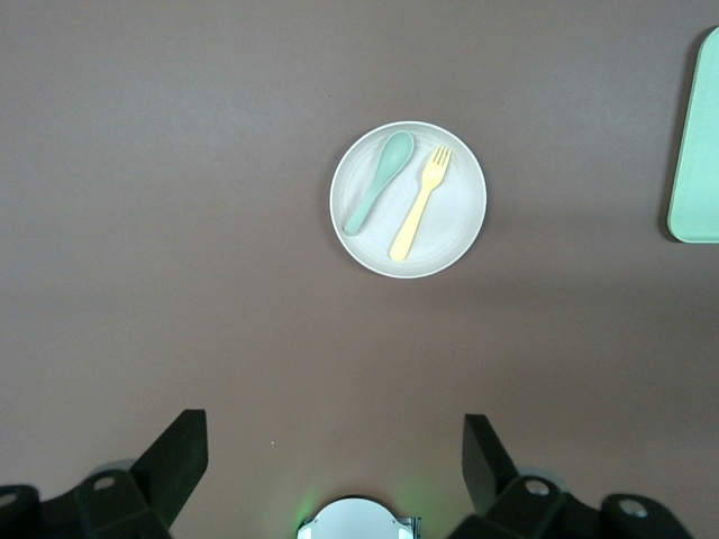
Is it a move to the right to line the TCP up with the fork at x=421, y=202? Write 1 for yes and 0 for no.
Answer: 1
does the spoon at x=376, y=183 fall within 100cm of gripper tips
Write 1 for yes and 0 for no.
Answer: 1
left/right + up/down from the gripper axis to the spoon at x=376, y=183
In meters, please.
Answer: Right by 0.027m; up by 0.144m.
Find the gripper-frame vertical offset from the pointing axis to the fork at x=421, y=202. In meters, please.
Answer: Up by 0.120m.
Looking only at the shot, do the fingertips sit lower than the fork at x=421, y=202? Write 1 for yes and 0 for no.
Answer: 1.
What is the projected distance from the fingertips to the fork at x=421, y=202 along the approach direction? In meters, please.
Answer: 0.419m.
